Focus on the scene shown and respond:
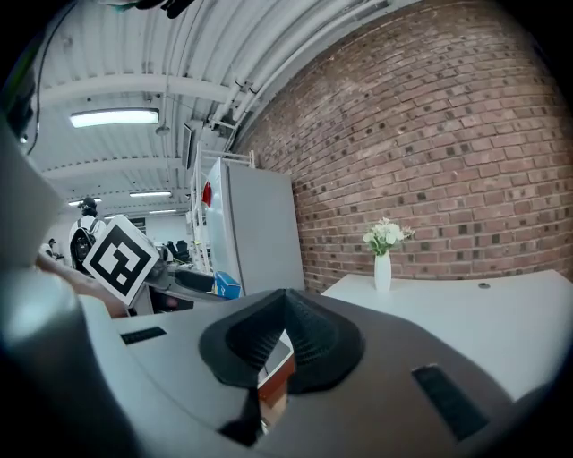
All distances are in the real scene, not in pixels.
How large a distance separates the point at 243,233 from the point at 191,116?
223.3cm

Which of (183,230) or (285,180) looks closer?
(285,180)

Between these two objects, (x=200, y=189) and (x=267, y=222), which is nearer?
(x=267, y=222)

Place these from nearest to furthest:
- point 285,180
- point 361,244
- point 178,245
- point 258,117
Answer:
point 361,244
point 285,180
point 258,117
point 178,245

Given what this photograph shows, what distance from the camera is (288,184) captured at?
1.015 m

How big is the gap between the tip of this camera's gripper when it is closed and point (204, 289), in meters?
0.180

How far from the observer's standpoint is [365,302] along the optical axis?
0.473 metres

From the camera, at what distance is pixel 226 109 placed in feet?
3.950

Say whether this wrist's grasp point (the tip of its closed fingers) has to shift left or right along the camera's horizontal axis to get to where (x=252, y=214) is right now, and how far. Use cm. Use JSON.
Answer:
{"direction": "left", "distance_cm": 19.5}

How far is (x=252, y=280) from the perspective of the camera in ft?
2.407

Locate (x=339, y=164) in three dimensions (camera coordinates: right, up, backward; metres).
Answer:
(0.330, 0.387, -0.783)

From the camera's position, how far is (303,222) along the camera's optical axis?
3.497ft

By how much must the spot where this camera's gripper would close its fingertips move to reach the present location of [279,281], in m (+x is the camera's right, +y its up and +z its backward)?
(-0.043, -0.320, -0.763)

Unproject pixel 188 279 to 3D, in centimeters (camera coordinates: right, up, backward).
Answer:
(-16.3, -8.9, -18.7)

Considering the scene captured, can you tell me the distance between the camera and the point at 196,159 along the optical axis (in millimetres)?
1066

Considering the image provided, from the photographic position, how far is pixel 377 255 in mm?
513

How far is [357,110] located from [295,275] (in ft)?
3.881

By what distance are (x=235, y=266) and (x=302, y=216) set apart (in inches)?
24.83

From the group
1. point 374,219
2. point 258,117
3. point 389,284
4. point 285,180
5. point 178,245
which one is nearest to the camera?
point 389,284

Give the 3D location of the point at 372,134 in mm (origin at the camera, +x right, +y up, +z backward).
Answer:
(471, 507, -602)

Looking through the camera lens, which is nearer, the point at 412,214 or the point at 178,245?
the point at 412,214

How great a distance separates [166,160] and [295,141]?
3.053 m

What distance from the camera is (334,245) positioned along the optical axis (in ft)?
2.869

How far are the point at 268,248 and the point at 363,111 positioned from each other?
3.358ft

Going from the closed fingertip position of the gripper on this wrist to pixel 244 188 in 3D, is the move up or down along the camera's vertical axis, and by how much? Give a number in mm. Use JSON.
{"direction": "up", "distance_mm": 271}

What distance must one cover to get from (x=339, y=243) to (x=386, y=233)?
1.345ft

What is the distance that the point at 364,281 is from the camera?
658 mm
